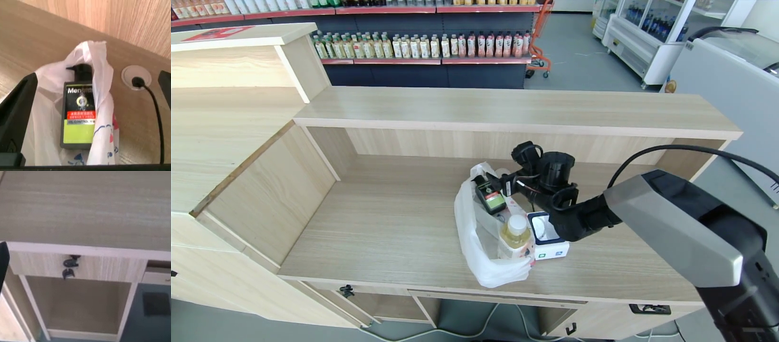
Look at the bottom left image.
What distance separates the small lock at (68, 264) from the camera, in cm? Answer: around 48.4 centimeters
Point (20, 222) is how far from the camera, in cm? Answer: around 47.4 centimeters
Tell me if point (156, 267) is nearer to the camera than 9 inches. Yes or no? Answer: no
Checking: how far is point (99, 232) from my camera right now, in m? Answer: around 0.461 meters
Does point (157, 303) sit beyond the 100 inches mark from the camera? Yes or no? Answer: no
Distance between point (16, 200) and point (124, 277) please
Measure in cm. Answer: around 25.6 centimeters
